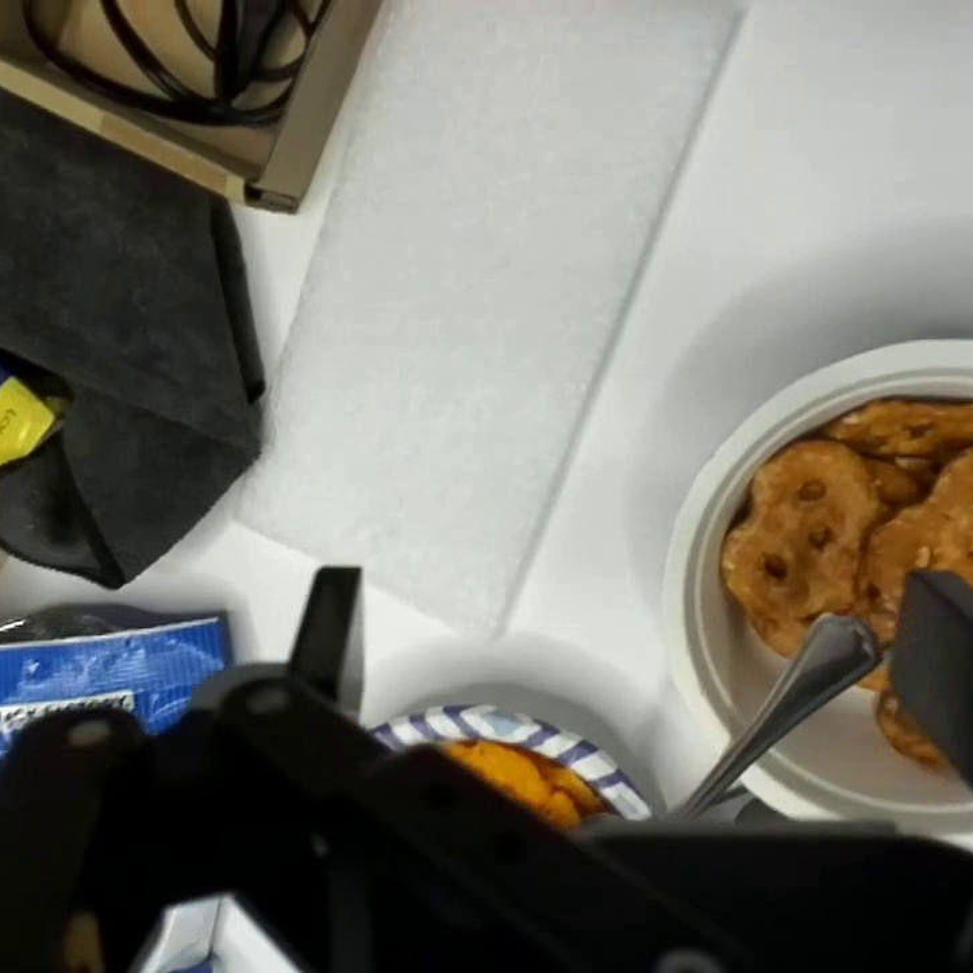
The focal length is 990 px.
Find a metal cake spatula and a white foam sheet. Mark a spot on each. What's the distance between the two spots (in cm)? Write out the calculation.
Metal cake spatula: at (788, 703), depth ≈ 28.9 cm
White foam sheet: at (499, 270), depth ≈ 35.5 cm
Difference across the image ≈ 16.2 cm
Depth difference = 35.5 − 28.9 = 6.6 cm
Distance = √(difference across the image² + depth difference²) = √(16.2² + 6.6²) = 17.5 cm
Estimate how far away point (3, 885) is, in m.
0.086
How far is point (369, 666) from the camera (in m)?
0.402
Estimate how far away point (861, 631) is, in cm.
26.8
